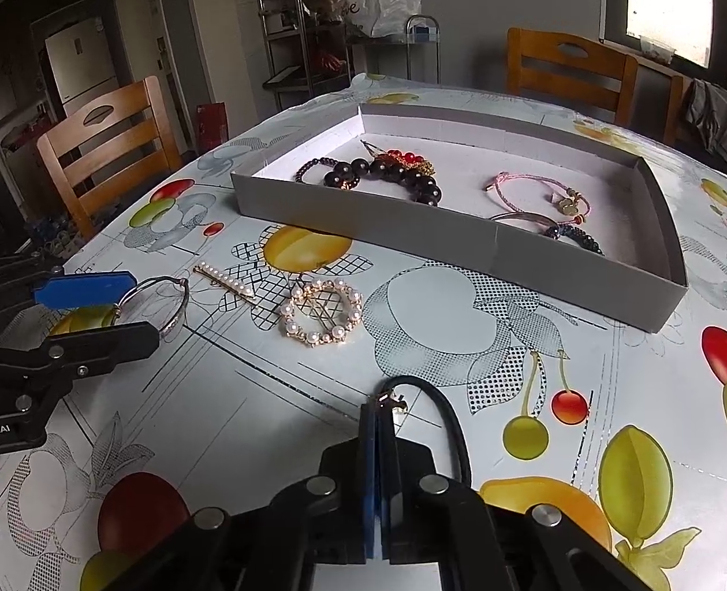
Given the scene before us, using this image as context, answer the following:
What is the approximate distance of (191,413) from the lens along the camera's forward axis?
0.463 feet

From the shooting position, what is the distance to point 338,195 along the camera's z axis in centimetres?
19.7

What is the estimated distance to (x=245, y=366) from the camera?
0.158m

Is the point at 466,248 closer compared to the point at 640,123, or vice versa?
the point at 466,248

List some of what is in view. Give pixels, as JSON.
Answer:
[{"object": "black hair tie", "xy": [443, 413]}]

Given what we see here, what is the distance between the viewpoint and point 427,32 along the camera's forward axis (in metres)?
0.946

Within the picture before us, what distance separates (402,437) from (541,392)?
0.204 feet

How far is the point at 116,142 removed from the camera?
80.5 cm

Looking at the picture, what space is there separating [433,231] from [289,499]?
0.147m

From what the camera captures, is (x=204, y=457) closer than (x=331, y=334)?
Yes

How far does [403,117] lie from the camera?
333mm

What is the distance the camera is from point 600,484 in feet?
0.326

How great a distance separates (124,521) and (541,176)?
361 mm

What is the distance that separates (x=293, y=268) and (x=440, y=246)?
8.5 cm

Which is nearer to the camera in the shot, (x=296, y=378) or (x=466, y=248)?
(x=296, y=378)

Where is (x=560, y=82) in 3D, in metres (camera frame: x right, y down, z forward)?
(0.592, -0.674, 0.824)

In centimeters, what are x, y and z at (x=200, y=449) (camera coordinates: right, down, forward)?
(-6.9, 6.3, 12.9)

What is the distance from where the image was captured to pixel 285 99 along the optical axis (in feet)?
7.602
